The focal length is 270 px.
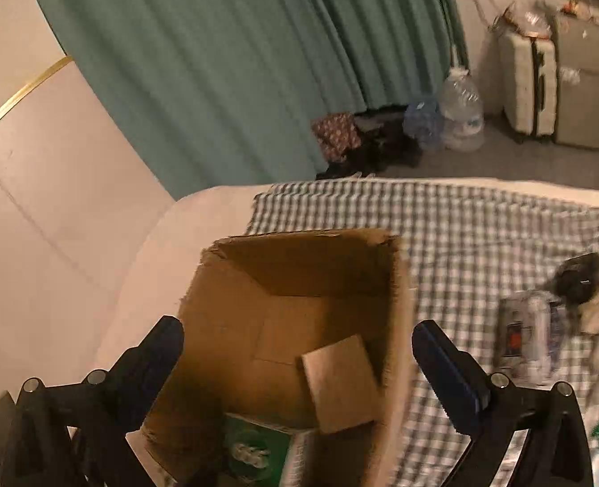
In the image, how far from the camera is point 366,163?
136.5 cm

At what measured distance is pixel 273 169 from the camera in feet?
3.656

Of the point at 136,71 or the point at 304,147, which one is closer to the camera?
the point at 136,71

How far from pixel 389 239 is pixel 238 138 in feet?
2.877

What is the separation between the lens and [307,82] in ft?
4.596

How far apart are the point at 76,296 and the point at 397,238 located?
2.196 feet

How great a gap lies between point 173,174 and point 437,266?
30.71 inches

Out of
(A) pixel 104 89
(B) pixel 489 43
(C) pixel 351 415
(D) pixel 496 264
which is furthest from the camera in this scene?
(B) pixel 489 43

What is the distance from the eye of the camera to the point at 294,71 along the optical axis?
127.7 cm

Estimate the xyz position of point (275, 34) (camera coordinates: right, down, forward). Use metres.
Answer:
(-0.125, -1.058, 1.092)

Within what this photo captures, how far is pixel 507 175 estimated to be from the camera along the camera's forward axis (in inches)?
41.10

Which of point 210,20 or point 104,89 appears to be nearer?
point 104,89

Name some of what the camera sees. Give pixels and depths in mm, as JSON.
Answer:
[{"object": "green box", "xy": [264, 454], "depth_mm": 206}, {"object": "tan box", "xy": [340, 382], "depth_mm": 268}, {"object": "checked cloth", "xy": [478, 226], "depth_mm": 324}]

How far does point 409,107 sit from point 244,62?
0.960m

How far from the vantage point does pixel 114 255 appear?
572 millimetres

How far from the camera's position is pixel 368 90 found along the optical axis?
5.671 feet

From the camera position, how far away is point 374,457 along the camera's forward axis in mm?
129

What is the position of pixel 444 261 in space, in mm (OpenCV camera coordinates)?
(190, 24, 323)
